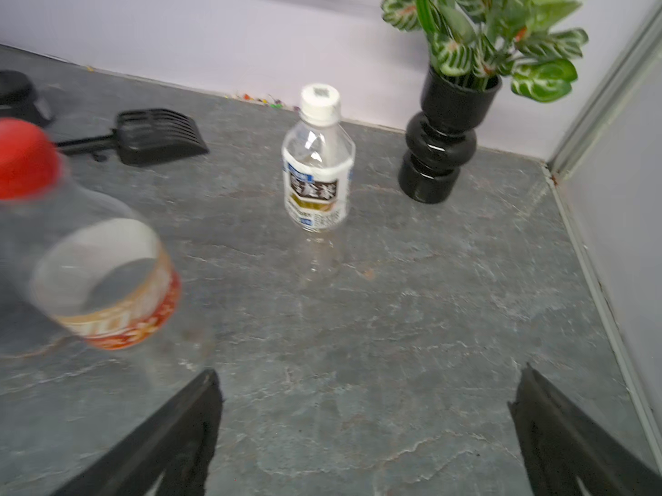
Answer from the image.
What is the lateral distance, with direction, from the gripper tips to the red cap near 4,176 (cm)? 15.0 centimetres to the left
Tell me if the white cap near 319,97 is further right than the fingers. no
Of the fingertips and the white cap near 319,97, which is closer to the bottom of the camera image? the fingertips
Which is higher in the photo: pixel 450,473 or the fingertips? the fingertips
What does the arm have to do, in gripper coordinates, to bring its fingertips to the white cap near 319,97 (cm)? 3.7 centimetres to the left; 6.0 centimetres up; 17.9 centimetres forward
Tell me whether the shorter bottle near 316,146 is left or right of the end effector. left
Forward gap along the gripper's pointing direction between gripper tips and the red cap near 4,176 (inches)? roughly 2.2 inches
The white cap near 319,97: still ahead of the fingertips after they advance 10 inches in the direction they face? no
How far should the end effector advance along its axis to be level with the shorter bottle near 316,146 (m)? roughly 0.176 metres
